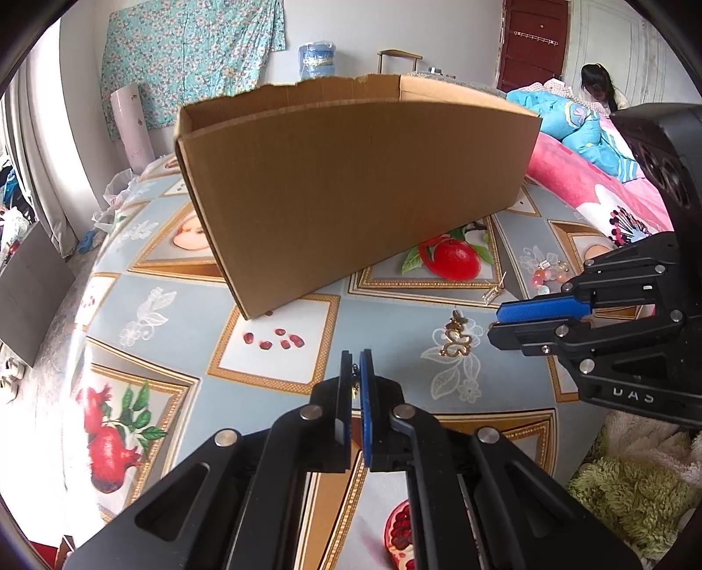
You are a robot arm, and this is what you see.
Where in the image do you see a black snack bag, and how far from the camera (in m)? No black snack bag in view.
Do you see a cardboard box anywhere? True or false? True.
Find the fruit-patterned tablecloth and give the pixel. 175,315
